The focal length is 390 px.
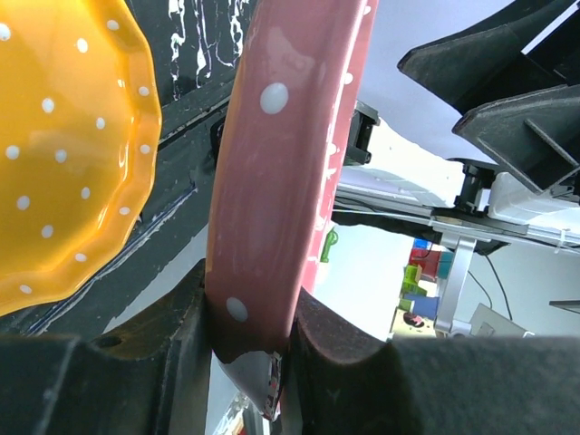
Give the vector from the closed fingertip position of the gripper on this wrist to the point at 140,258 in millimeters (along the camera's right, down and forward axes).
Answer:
(-122, 20, 208)

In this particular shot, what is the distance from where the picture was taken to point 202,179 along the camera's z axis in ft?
1.42

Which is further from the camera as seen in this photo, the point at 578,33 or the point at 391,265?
the point at 391,265

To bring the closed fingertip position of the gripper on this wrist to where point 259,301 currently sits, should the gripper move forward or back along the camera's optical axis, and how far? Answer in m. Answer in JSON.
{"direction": "back", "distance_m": 0.059}

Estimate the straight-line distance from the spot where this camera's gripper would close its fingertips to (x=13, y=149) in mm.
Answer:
144

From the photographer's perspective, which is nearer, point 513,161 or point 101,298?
point 513,161

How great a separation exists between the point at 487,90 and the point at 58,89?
275mm

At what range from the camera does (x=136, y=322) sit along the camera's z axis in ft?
0.27

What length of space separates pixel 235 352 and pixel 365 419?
6.0cm

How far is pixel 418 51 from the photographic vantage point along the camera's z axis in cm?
23.5

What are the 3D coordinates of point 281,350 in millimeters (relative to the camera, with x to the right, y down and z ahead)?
(-2, 33, 96)

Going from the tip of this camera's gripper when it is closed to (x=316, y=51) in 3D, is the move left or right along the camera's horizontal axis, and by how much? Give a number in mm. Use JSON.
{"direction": "right", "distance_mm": 23}

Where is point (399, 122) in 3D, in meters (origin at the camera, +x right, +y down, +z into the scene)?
(0.197, -0.173, 0.741)

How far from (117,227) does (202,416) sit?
0.632 feet

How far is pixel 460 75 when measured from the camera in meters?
0.26

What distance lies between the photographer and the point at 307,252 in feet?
0.27

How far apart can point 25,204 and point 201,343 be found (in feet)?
0.54

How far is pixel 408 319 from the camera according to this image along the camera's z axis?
3.04 meters

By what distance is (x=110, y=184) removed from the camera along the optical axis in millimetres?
265

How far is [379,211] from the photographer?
81.3 cm

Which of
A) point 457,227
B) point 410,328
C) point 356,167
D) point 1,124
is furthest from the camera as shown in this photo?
point 410,328

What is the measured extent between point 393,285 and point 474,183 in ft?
9.00

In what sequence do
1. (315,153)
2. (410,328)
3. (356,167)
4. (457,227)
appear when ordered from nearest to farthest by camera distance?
(315,153) < (356,167) < (457,227) < (410,328)

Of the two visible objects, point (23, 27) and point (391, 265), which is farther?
point (391, 265)

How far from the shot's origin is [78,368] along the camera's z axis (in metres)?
0.04

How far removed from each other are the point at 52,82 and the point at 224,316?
188 millimetres

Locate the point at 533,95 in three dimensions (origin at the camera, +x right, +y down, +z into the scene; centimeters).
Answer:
(12.1, -6.1, 20.8)
